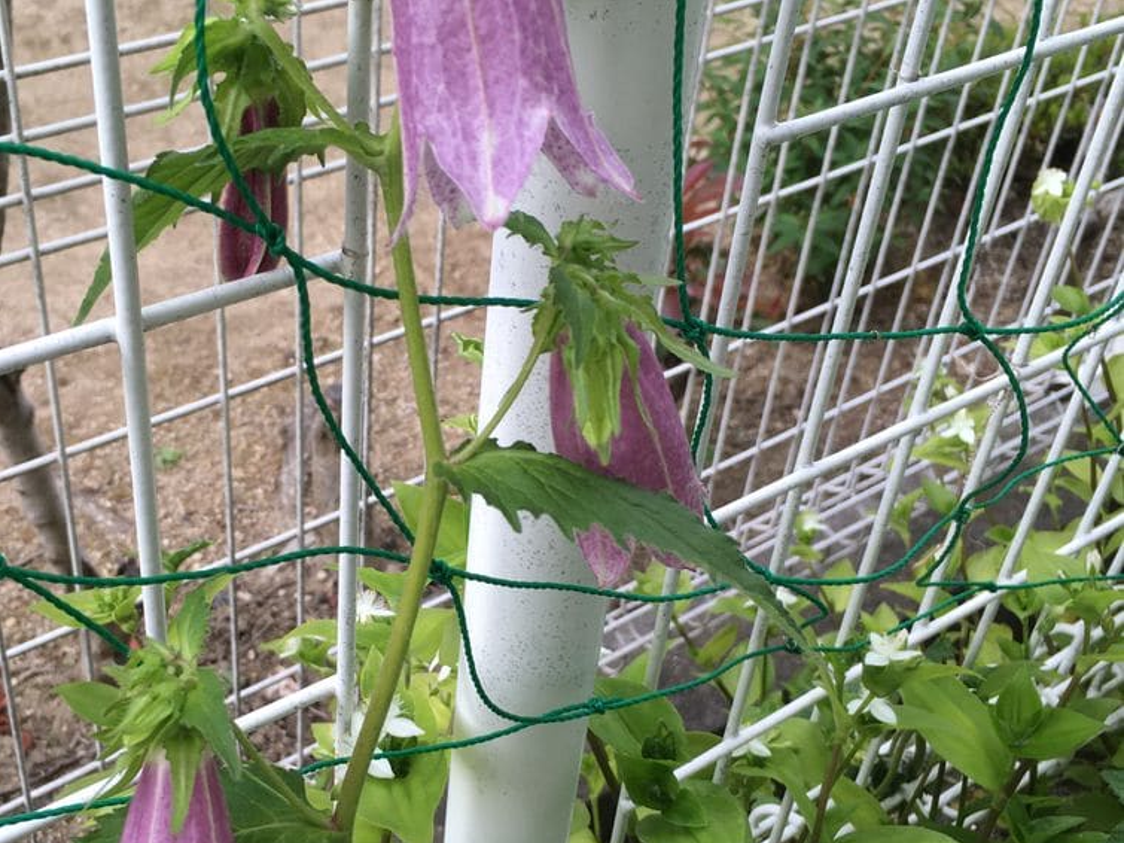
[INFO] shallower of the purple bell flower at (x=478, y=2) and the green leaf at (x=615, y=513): The purple bell flower.
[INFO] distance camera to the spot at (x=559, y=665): 41.2 cm.
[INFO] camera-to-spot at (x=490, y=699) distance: 41.7 cm.
